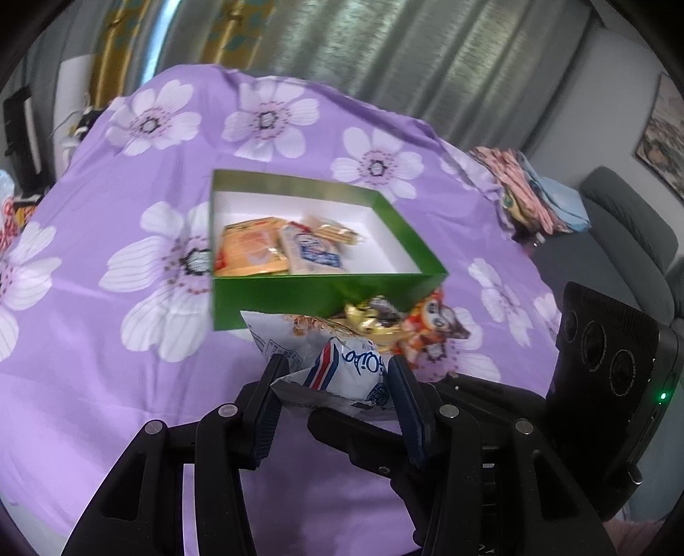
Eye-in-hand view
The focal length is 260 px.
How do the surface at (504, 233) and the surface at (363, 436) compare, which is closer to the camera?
surface at (363, 436)
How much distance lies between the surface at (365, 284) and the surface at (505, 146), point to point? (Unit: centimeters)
143.1
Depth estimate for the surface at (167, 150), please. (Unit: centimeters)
39.0
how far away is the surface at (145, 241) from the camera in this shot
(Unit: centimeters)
24.3
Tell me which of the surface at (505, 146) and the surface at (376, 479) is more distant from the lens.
surface at (505, 146)
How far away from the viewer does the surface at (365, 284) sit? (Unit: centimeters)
25.1
